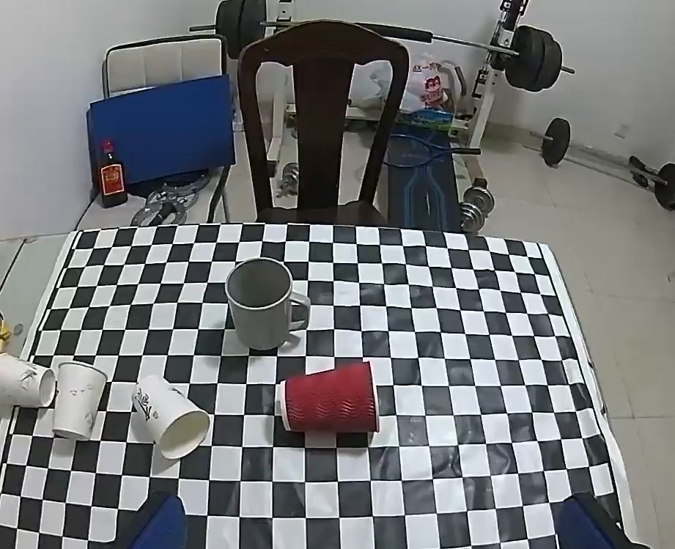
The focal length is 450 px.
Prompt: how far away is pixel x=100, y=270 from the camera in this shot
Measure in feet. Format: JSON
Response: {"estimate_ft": 2.3}

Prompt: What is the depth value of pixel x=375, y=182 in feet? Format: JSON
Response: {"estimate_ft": 4.3}

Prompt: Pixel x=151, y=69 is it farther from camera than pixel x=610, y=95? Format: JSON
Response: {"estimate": false}

